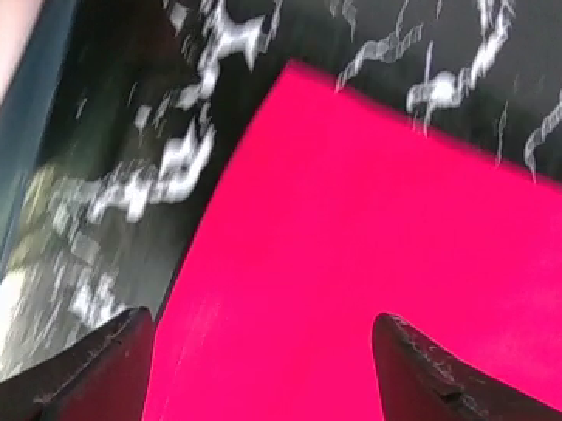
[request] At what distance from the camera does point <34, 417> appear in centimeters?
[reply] roughly 8.1 cm
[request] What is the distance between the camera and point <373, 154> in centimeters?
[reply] roughly 24.3 cm
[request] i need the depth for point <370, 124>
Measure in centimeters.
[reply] roughly 24.2 cm
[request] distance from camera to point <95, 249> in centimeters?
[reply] roughly 23.1 cm
